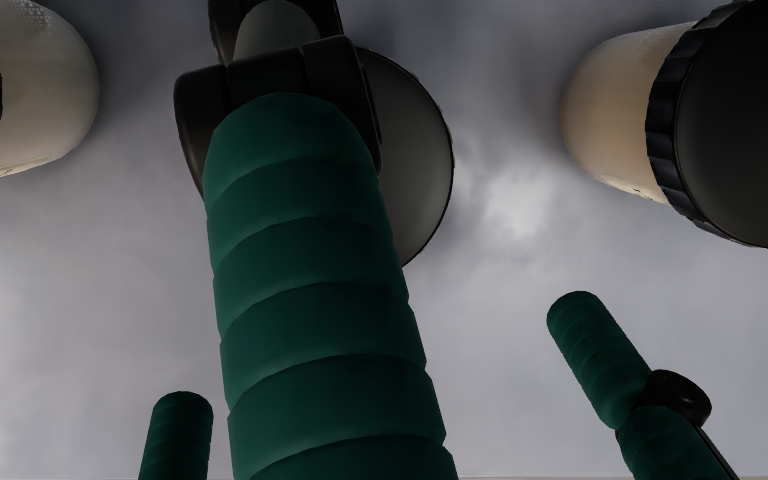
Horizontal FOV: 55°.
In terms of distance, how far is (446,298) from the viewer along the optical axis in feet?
0.94

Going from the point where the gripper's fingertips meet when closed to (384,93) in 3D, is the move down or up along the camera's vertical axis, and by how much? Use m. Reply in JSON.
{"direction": "up", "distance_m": 0.051}

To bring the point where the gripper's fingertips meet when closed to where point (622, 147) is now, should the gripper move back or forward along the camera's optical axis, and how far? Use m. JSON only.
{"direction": "forward", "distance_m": 0.047}

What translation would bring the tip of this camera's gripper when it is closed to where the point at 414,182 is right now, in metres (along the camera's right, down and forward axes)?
(0.016, -0.026, 0.037)

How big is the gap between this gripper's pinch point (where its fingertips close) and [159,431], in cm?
6.1

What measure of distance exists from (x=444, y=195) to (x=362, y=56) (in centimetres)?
4.6

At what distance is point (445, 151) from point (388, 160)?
0.02 m

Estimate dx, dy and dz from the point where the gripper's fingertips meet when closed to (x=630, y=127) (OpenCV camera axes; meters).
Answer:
(0.079, -0.042, 0.038)

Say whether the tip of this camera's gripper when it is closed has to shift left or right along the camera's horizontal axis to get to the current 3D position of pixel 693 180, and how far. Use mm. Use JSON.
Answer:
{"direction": "right", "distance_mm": 84}

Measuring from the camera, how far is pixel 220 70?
0.07m

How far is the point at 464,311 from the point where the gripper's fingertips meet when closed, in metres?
0.12

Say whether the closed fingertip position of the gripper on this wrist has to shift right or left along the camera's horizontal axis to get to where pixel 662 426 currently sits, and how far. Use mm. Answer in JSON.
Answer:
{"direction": "right", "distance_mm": 64}

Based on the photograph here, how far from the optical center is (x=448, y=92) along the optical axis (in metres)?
0.27

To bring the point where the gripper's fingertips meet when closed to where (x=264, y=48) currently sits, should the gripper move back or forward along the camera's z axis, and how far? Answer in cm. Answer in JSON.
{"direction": "back", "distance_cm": 9.6}

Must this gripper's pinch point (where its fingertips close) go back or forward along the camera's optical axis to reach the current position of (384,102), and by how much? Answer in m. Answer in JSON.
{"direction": "forward", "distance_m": 0.031}

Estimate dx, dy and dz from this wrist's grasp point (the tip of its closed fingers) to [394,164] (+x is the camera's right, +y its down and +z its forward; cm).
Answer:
(1.0, -3.1, 3.5)

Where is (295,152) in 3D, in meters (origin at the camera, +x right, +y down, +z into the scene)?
(-0.007, -0.007, 0.061)

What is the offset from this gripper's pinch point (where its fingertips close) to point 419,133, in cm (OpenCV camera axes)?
(1.7, -4.0, 3.4)

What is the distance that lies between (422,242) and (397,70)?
5.0cm

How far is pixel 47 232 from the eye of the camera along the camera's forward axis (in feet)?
0.88
